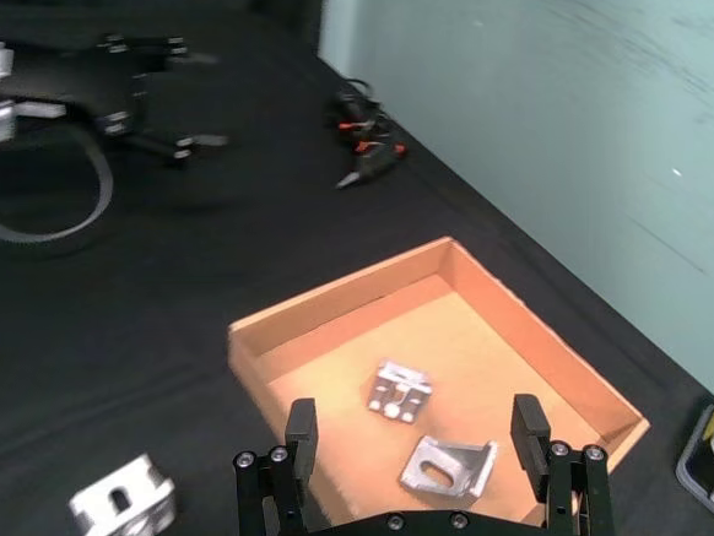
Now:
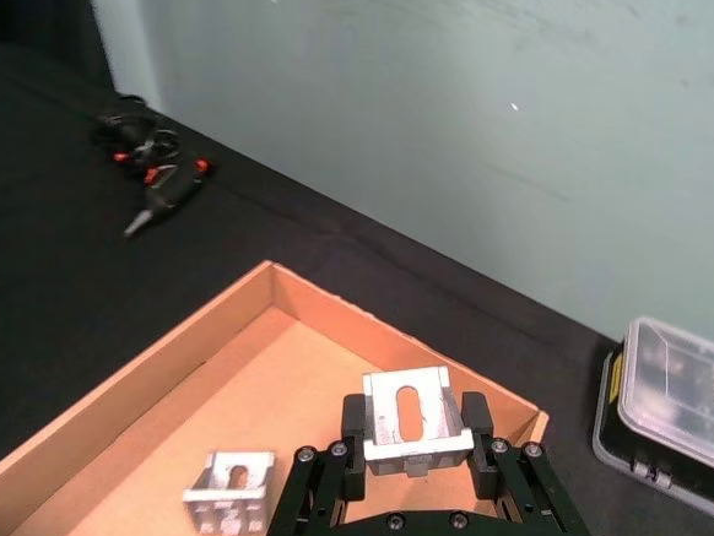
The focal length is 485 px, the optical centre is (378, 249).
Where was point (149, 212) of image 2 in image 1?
[357, 174]
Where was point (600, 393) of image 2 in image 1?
[694, 431]
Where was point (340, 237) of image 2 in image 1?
[497, 238]
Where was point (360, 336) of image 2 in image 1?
[504, 317]
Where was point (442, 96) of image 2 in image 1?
[608, 145]
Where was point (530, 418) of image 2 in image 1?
[631, 423]
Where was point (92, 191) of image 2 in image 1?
[314, 147]
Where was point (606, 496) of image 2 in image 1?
[678, 510]
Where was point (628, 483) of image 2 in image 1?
[699, 509]
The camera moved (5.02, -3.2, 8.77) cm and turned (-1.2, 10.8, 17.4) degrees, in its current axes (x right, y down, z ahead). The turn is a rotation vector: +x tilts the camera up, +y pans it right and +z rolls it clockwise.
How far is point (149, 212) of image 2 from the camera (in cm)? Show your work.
In image 1: (357, 174)
Lens distortion: small
Corrected for the turn = (357, 174) rotated by (1.2, -10.8, -17.4) degrees = (241, 185)
Disparity in x = 241 - 149 = 92 px
Pixels from centre = 241 - 378 = -137 px
Depth = (focal length · move right - pixels from centre · move ahead) / disparity = (485 · 5.02 - (-137) · 8.77) / 92 = (2434.7 - (-1201.49)) / 92 = 3636.19 / 92 = 39.5 cm
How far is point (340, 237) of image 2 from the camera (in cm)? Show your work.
In image 1: (497, 238)
Lens distortion: small
Corrected for the turn = (497, 238) rotated by (1.2, -10.8, -17.4) degrees = (395, 208)
Disparity in x = 395 - 340 = 55 px
Pixels from centre = 395 - 378 = 17 px
Depth = (focal length · move right - pixels from centre · move ahead) / disparity = (485 · 5.02 - 17 · 8.77) / 55 = (2434.7 - 149.09) / 55 = 2285.61 / 55 = 41.6 cm
